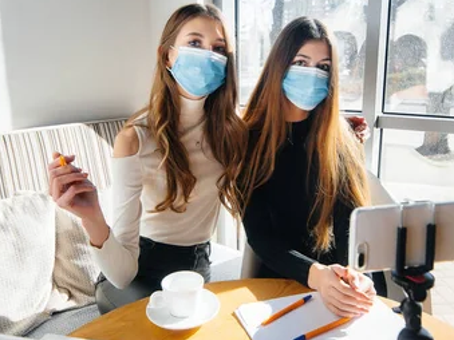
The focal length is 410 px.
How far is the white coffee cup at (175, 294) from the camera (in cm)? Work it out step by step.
Endpoints: (197, 272), (170, 314)
Physical span ≈ 10.2 cm
Span in pixels = √((197 - 170)² + (314 - 272)²) = 50 px
Depth = focal length × physical span / span in pixels = 410 × 10.2 / 50 = 83.6 cm
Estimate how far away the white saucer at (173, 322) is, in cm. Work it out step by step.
Endpoints: (145, 313), (220, 308)
Physical span ≈ 15.4 cm
Span in pixels = √((220 - 145)² + (313 - 308)²) = 75 px
Depth = focal length × physical span / span in pixels = 410 × 15.4 / 75 = 84.2 cm
